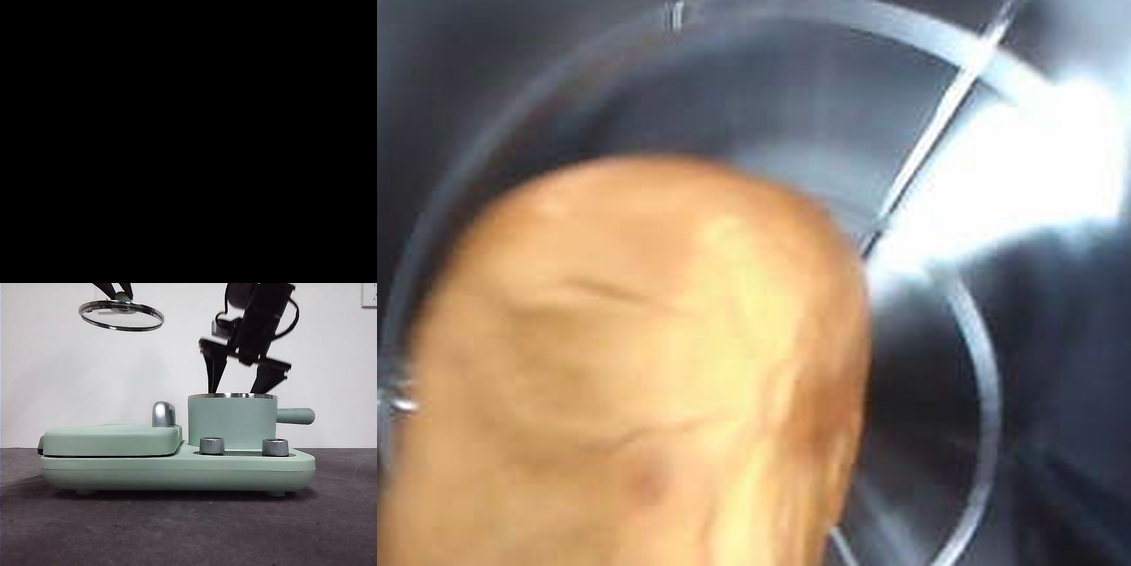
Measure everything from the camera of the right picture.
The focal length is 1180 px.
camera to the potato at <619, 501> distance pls 11.6 cm
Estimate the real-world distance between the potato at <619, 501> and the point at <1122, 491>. 8.7 cm
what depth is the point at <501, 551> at 11.6 cm
